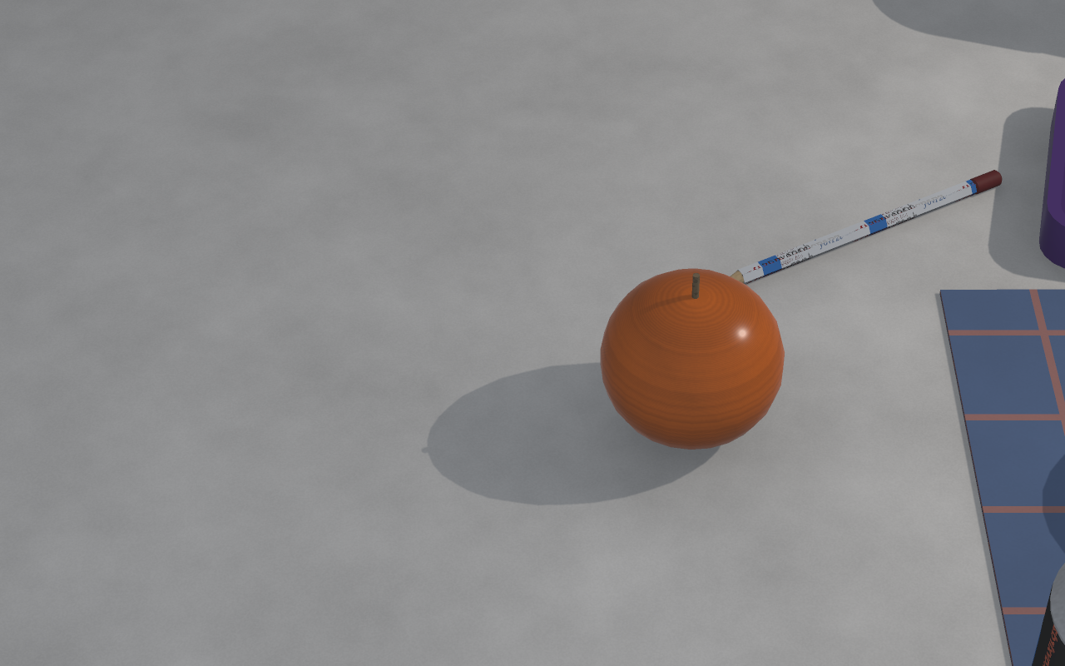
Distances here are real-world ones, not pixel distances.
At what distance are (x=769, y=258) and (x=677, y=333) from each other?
0.119 meters

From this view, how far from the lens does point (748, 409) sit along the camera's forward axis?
70.2 cm

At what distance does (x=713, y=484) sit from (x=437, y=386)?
11.5 cm

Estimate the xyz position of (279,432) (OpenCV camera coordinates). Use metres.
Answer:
(-0.095, 0.037, 0.743)

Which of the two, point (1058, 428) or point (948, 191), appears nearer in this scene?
point (1058, 428)

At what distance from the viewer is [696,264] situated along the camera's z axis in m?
0.807

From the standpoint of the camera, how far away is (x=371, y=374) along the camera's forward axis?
0.764 meters

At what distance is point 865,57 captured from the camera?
2.978 ft

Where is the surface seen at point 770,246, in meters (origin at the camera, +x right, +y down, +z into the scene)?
(0.098, -0.036, 0.814)

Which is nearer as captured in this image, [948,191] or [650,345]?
[650,345]

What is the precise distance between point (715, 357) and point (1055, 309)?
6.67 inches

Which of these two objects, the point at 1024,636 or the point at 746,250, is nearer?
the point at 1024,636

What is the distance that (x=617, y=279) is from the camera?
2.629 ft

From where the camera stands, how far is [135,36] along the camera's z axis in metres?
0.931

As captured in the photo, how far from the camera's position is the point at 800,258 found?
80.2 cm

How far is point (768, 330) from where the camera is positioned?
27.75 inches

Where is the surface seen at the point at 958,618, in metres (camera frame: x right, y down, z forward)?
(0.145, 0.097, 0.674)

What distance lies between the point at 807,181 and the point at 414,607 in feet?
0.910

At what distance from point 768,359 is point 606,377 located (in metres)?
0.059

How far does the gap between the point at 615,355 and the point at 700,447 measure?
0.046m

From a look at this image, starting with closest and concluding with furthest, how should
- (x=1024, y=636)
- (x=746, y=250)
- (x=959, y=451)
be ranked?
(x=1024, y=636)
(x=959, y=451)
(x=746, y=250)

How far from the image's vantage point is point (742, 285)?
0.714 metres

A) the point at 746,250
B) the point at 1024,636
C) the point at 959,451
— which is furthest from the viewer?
the point at 746,250
